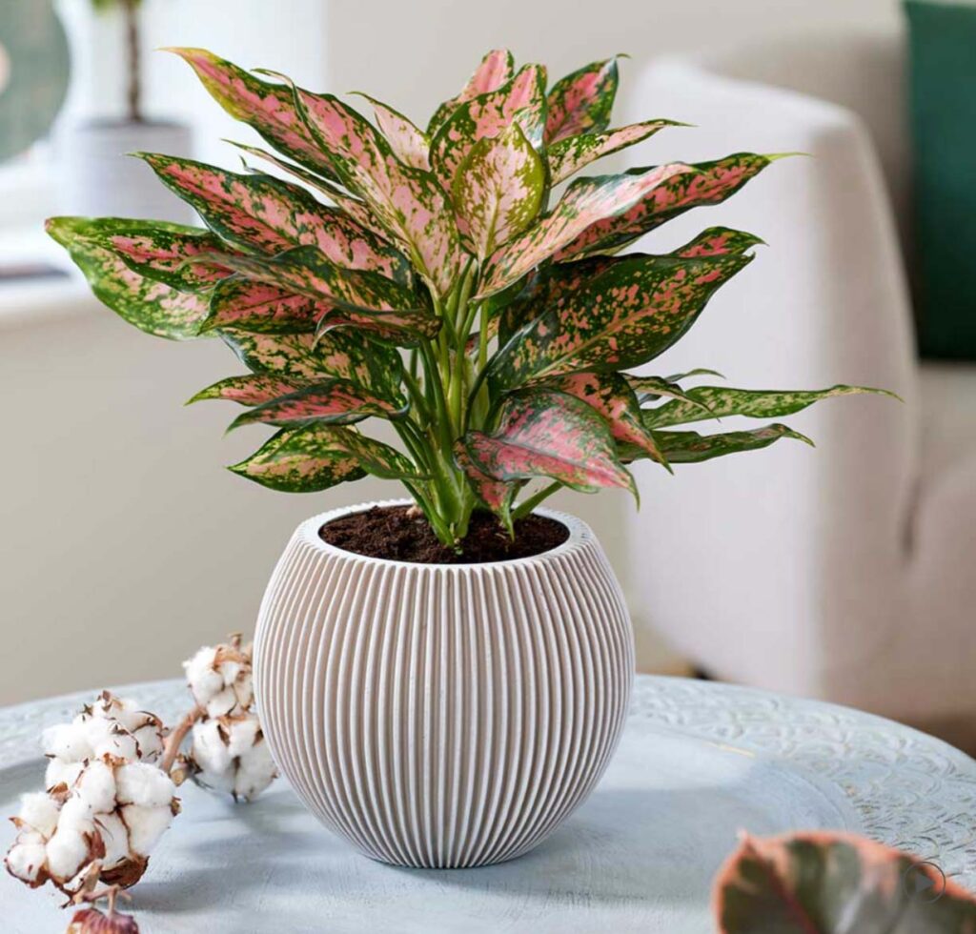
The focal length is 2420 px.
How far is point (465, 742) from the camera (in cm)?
125.2
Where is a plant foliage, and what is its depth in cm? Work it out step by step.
Location: (440, 289)
Edges: (48, 225), (856, 389)
Size in the image = sqrt((856 - 48)^2 + (389 - 225)^2) = 824 px
Real size: about 42.7 cm
Depth = focal length * real size / size in the image = 2420 * 42.7 / 824 = 125.4 cm
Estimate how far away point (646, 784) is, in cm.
144.3
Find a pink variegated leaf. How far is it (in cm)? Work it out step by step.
Location: (274, 215)
Edges: (141, 155), (407, 269)
Size in the image = sqrt((407 - 141)^2 + (269 - 155)^2) = 289 px
Real size: about 14.8 cm
Depth = focal length * real size / size in the image = 2420 * 14.8 / 289 = 123.9 cm
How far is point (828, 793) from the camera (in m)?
1.428
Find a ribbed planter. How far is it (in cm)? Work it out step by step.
Location: (442, 694)
Edges: (257, 691), (626, 694)
Size in the image = sqrt((626 - 257)^2 + (694 - 691)^2) = 369 px
Real size: about 19.2 cm
Depth = focal length * real size / size in the image = 2420 * 19.2 / 369 = 125.9 cm
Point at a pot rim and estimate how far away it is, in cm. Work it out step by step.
Location: (543, 558)
Edges: (294, 534), (594, 539)
Size in the image = sqrt((594 - 294)^2 + (539 - 534)^2) = 300 px
Real size: about 16.3 cm
Depth = focal length * real size / size in the image = 2420 * 16.3 / 300 = 131.5 cm
